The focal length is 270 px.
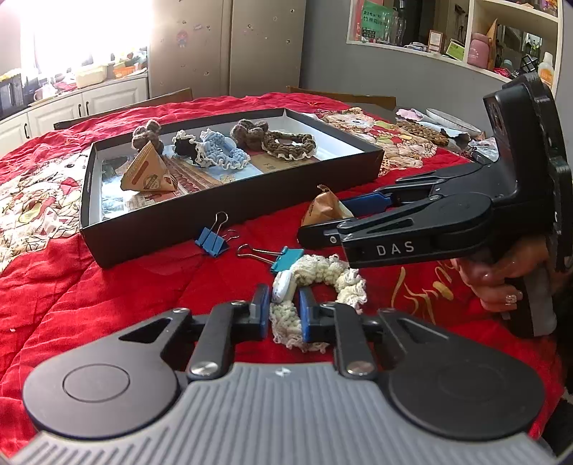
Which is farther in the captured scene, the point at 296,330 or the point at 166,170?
the point at 166,170

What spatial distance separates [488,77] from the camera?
2.016 feet

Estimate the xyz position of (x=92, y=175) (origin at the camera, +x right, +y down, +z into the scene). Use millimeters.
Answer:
(-218, -59, 243)

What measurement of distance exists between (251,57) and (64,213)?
143.3cm

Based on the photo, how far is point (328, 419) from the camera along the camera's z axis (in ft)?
0.141

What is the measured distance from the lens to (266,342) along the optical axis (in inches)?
5.41

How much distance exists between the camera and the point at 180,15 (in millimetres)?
961

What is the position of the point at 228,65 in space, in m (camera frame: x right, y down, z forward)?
(-0.309, -0.895, 1.261)

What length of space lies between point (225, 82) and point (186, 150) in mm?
1268

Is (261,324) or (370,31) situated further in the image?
(370,31)

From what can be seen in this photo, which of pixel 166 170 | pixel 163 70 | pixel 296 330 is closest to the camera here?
pixel 296 330

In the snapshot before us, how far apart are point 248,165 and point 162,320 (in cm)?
24.8

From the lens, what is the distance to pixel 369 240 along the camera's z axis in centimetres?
14.1

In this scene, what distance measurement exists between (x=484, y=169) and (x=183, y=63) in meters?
1.452

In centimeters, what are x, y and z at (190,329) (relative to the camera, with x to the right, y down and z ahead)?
(-3.3, 3.6, 8.4)

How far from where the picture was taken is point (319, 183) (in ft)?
0.851

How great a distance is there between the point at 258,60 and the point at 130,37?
109.3 centimetres

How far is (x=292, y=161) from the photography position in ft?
1.070

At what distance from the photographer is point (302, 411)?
0.149ft

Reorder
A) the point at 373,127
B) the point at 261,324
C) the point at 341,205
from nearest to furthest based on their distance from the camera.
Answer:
the point at 261,324 < the point at 341,205 < the point at 373,127

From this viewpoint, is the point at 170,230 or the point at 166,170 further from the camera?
the point at 166,170

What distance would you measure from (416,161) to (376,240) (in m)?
0.329

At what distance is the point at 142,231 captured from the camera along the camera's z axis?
0.176 metres
